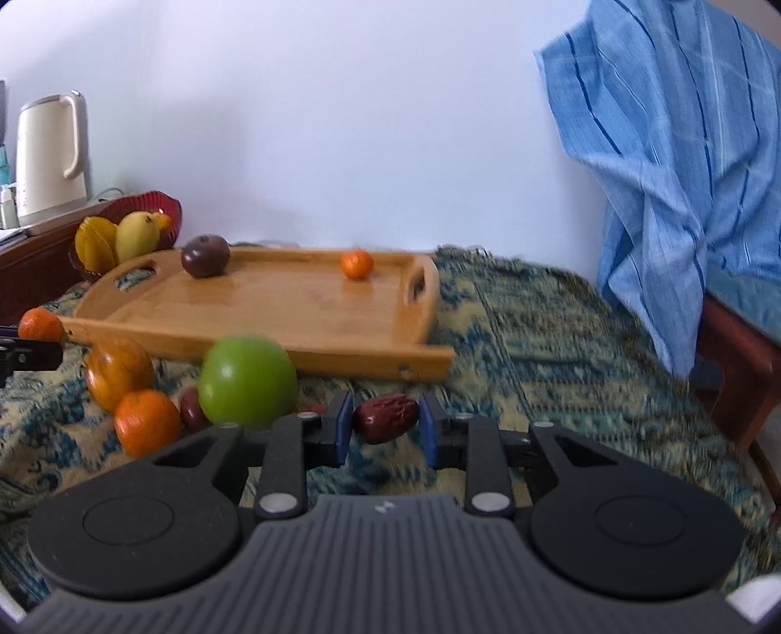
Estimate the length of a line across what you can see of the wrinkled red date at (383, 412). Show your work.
Physical span ≈ 1.7 cm
Endpoints: (379, 396), (391, 440)
Apparent span = √((391 - 379)² + (440 - 396)²) = 46 px
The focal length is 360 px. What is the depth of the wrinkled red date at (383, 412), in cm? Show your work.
Distance from the camera = focal length × physical span / apparent span = 360 × 1.7 / 46 = 13.3 cm
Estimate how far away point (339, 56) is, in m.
0.537
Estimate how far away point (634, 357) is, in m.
0.289
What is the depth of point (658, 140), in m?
0.364
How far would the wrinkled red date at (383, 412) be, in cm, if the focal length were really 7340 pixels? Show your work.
Distance from the camera = focal length × physical span / apparent span = 7340 × 1.7 / 46 = 271.3 cm
